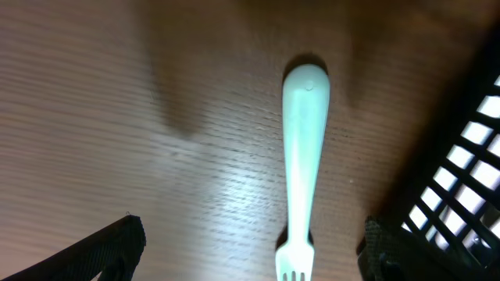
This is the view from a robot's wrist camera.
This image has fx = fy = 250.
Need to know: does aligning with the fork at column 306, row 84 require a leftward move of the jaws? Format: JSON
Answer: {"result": false}
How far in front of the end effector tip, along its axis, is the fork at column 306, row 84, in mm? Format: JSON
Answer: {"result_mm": 46}
